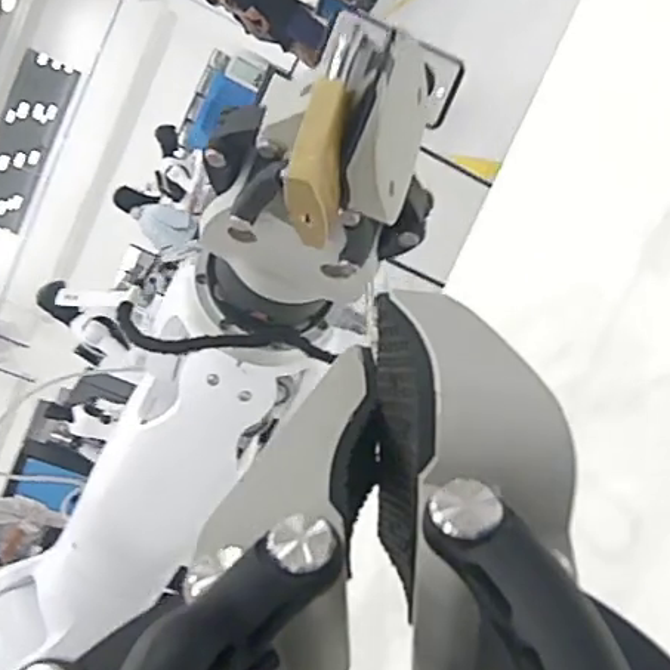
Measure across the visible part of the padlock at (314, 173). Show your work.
True size ~ 5.0 cm
Opposite edges: (308, 245), (323, 75)
Size in the image = sqrt((323 - 308)**2 + (245 - 75)**2) = 171 px
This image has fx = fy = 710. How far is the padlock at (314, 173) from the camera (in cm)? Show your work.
Depth = focal length * true size / size in the image = 710 * 5.0 / 171 = 20.8 cm
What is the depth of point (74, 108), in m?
6.13
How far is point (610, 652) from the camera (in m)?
0.07
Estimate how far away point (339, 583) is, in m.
0.08
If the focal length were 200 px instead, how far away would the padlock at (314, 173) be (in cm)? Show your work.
Depth = focal length * true size / size in the image = 200 * 5.0 / 171 = 5.8 cm
